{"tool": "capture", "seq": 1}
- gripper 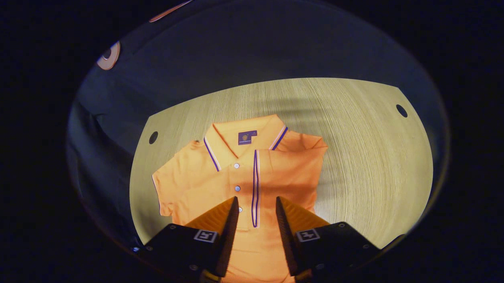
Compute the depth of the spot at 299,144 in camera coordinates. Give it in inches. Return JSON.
{"result_in": 8.8}
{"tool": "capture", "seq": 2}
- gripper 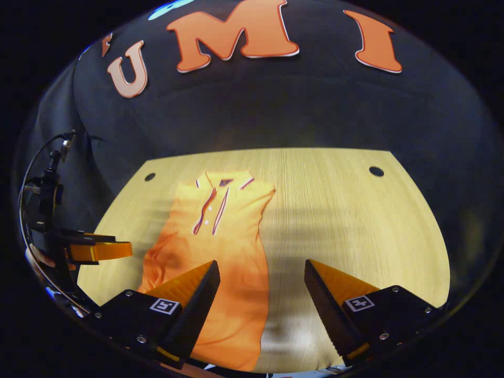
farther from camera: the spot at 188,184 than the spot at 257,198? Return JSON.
{"result": true}
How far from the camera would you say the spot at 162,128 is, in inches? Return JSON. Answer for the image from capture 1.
{"result_in": 14.2}
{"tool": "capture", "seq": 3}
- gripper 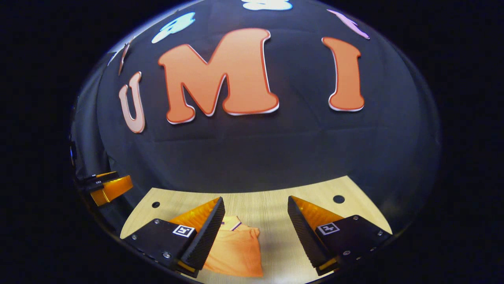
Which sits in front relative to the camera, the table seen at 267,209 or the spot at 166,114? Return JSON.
{"result": "spot at 166,114"}
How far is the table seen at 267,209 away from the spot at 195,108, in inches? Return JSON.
{"result_in": 17.8}
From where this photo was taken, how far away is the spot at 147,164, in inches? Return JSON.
{"result_in": 16.6}
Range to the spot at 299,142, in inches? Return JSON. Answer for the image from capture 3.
{"result_in": 15.0}
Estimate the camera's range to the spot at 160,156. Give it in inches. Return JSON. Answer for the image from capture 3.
{"result_in": 15.7}
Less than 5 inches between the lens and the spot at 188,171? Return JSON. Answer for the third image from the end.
{"result": false}
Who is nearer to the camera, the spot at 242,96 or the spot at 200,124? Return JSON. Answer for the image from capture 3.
{"result": "spot at 242,96"}
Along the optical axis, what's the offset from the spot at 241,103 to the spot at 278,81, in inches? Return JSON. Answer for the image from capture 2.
{"result_in": -3.1}
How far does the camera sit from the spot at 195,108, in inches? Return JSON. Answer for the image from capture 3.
{"result_in": 12.4}
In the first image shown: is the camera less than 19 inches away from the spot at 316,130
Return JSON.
{"result": true}
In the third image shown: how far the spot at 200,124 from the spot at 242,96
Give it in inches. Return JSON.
{"result_in": 6.0}
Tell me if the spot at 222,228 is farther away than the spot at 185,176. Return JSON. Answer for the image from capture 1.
{"result": false}
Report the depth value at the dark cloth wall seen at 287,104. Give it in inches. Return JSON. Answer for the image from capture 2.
{"result_in": 17.1}
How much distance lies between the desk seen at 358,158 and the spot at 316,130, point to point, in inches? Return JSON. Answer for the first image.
{"result_in": 4.2}
